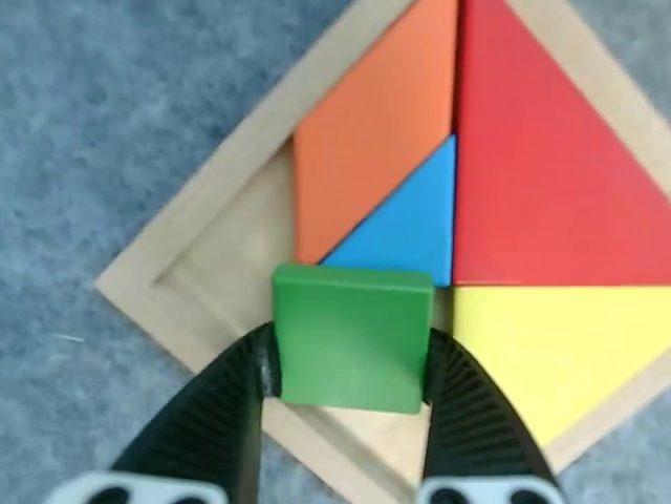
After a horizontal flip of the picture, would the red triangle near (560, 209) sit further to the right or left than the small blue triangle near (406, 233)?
left
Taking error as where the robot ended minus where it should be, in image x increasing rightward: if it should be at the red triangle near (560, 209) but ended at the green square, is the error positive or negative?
negative
